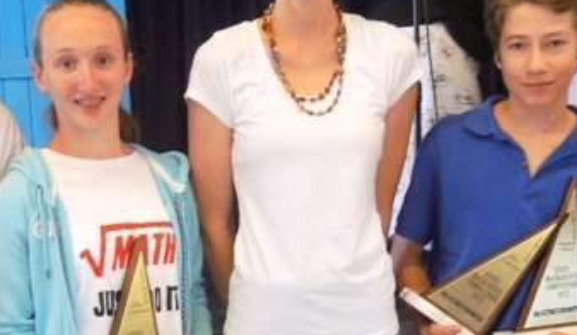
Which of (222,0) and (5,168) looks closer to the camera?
(5,168)

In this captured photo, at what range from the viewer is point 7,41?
2.75m

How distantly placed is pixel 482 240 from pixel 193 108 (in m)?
0.54

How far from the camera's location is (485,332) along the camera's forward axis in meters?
1.26

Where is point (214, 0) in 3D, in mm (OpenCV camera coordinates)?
(-313, -704, 3289)

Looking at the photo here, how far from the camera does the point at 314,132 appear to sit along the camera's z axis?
1259 millimetres

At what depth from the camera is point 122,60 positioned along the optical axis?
132 centimetres

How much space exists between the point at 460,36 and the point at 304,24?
58.9 inches

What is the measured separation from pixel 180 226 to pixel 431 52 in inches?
64.1

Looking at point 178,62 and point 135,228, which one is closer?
point 135,228

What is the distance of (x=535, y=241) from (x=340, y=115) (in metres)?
0.37

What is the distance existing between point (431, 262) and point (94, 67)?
2.29 feet

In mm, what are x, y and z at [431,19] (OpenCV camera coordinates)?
(508, -526, 2743)

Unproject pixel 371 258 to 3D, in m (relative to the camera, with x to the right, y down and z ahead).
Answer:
(0.14, 0.15, 1.29)

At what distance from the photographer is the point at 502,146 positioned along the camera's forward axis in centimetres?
133

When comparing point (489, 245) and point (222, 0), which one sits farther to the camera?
point (222, 0)

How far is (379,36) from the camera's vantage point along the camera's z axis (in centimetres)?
136

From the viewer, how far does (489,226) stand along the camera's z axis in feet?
4.31

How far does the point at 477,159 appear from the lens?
1339 mm

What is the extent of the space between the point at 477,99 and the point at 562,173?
4.97 feet

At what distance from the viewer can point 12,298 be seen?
122 centimetres
